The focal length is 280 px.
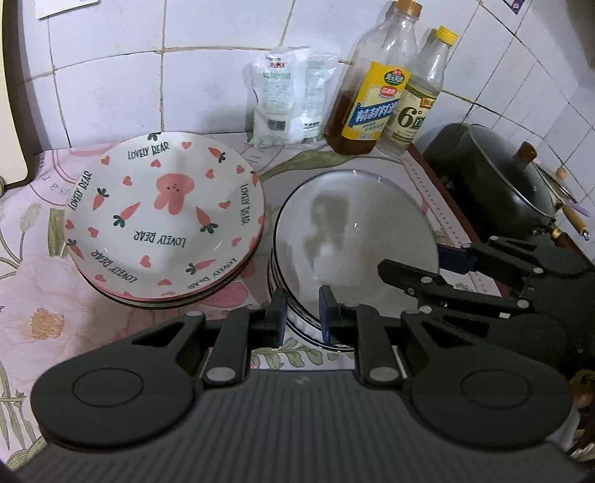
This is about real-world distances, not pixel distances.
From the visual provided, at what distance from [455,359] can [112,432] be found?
0.273ft

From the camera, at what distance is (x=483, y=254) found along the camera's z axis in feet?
0.54

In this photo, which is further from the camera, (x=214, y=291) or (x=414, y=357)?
(x=214, y=291)

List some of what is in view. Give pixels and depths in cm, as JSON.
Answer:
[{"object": "dark lidded pot", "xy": [510, 193], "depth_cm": 35.8}]

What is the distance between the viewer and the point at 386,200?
0.20 metres

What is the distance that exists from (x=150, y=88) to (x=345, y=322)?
1.158 ft

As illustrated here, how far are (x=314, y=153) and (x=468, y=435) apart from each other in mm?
396

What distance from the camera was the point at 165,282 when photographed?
0.676ft

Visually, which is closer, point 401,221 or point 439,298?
point 439,298

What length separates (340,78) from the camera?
1.202 ft

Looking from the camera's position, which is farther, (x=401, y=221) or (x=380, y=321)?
(x=401, y=221)

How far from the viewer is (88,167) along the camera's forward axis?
0.729 feet

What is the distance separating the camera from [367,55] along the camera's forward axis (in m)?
0.31

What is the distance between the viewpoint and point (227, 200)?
0.28 meters

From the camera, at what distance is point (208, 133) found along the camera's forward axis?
1.242 feet

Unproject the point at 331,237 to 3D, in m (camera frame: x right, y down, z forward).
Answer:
(0.025, 0.004, 0.214)

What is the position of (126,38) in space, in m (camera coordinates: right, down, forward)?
(-0.199, -0.224, 0.214)
